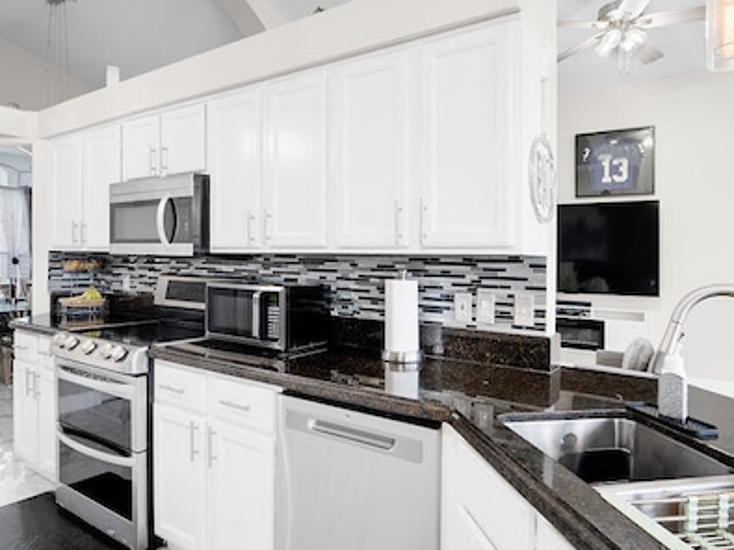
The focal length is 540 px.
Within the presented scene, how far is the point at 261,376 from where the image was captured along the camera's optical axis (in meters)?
2.03

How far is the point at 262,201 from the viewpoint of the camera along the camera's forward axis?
8.92 ft

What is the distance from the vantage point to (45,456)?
319 centimetres

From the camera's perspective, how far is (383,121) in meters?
2.29

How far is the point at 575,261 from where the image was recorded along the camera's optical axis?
5403 millimetres

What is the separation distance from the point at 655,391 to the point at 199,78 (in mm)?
2635

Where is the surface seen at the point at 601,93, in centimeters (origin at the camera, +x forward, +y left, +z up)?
(547, -237, 183)

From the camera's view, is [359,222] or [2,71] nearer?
[359,222]

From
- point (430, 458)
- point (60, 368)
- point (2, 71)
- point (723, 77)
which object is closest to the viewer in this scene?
point (430, 458)

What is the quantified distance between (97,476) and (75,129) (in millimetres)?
2370

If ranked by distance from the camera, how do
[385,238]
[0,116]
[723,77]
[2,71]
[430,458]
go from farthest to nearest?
1. [2,71]
2. [723,77]
3. [0,116]
4. [385,238]
5. [430,458]

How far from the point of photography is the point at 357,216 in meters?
2.37

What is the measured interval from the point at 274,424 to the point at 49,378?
1.90 meters

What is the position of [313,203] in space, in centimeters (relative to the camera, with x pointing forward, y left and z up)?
(252, 25, 33)

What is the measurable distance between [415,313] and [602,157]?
13.2 ft

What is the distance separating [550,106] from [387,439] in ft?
5.12

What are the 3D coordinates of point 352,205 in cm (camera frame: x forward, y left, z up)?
(239, 7, 31)

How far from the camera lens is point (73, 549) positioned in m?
2.54

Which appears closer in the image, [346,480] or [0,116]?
[346,480]

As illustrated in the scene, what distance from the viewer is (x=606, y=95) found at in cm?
544

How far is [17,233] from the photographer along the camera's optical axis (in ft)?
29.2

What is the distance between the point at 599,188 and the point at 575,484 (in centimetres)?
492

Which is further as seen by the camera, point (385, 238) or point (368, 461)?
point (385, 238)
